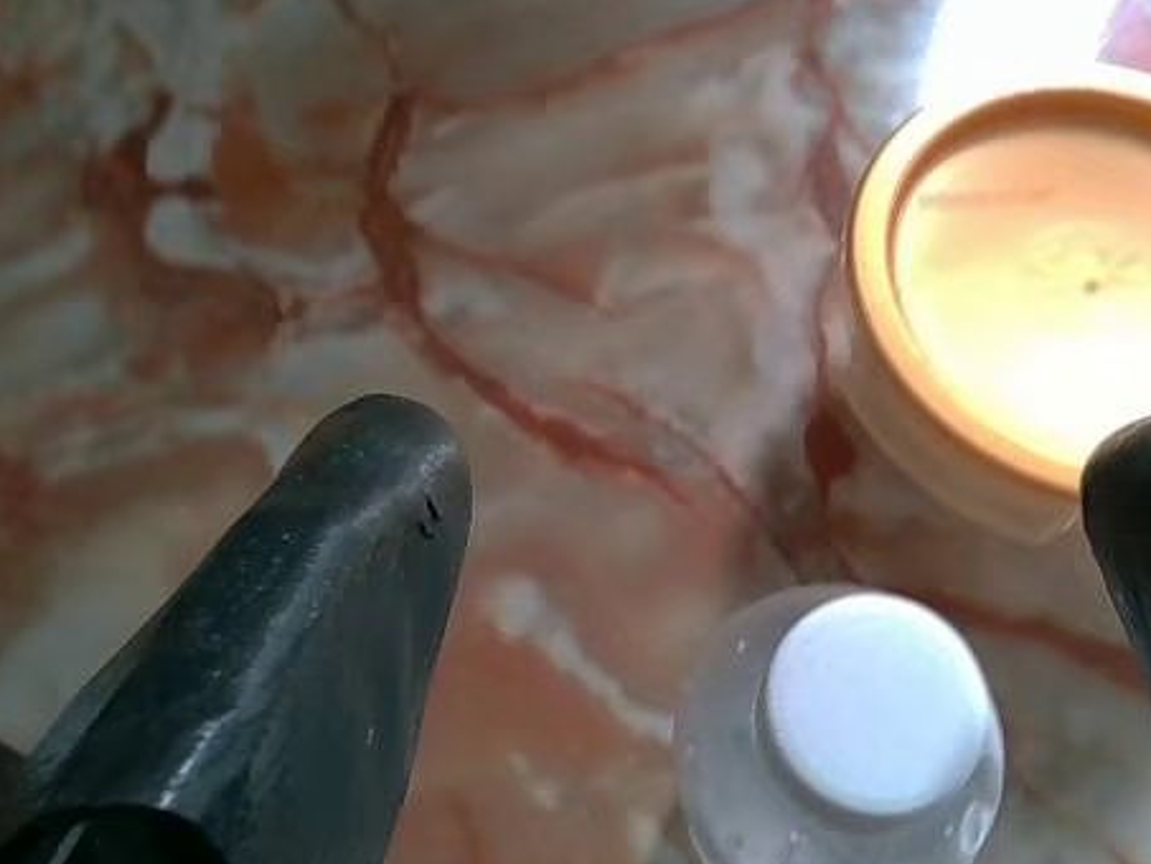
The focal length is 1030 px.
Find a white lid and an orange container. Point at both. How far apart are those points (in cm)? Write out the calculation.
White lid: at (880, 717), depth ≈ 13.4 cm
Orange container: at (1083, 257), depth ≈ 26.5 cm
Difference in the image plane ≈ 10.9 cm
Depth difference = 26.5 − 13.4 = 13.1 cm
Total distance = √(difference in the image plane² + depth difference²) = √(10.9² + 13.1²) = 17.0 cm
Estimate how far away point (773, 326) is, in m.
0.312
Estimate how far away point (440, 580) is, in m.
0.091
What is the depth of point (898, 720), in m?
0.134
